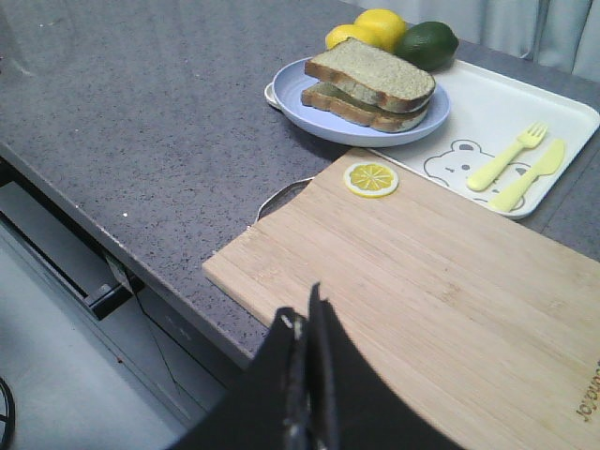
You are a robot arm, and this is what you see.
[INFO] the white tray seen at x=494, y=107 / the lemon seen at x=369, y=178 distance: 0.247 m
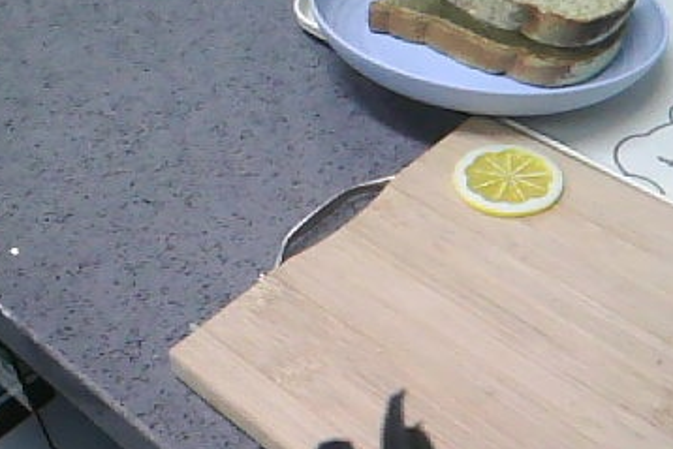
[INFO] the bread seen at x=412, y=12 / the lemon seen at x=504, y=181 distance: 0.144 m
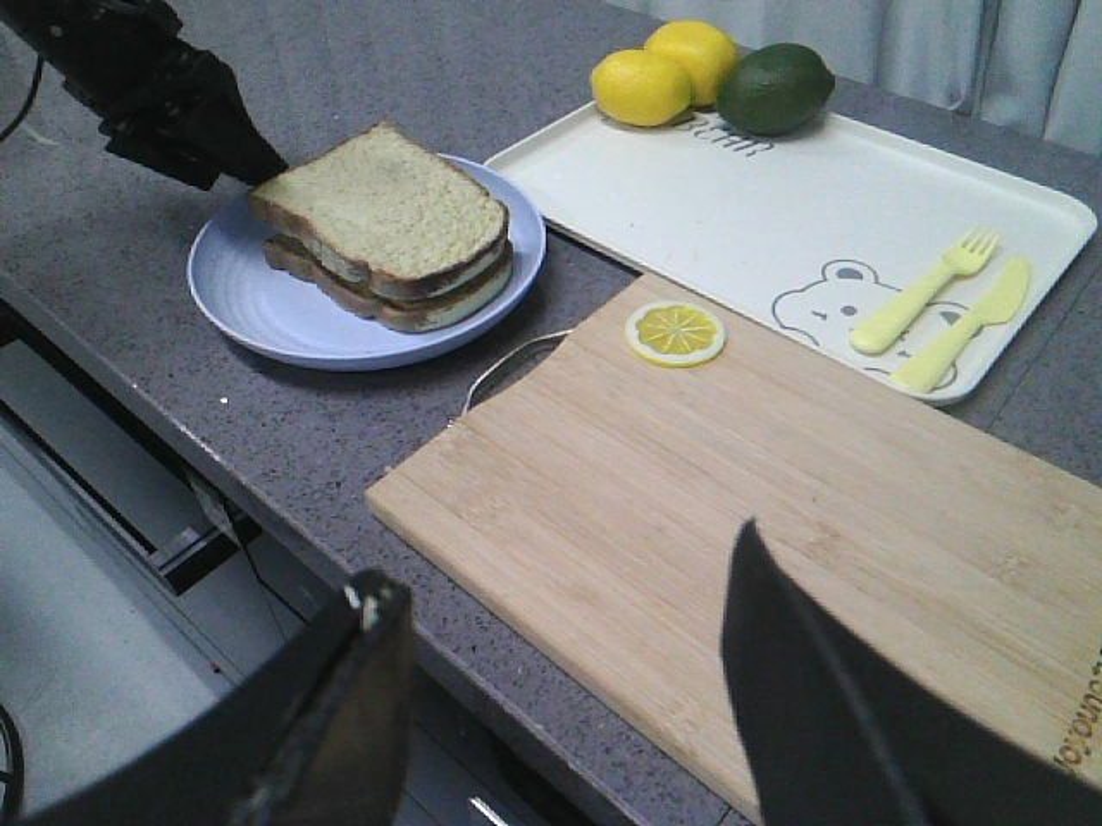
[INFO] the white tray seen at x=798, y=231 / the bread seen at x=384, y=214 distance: 0.285 m
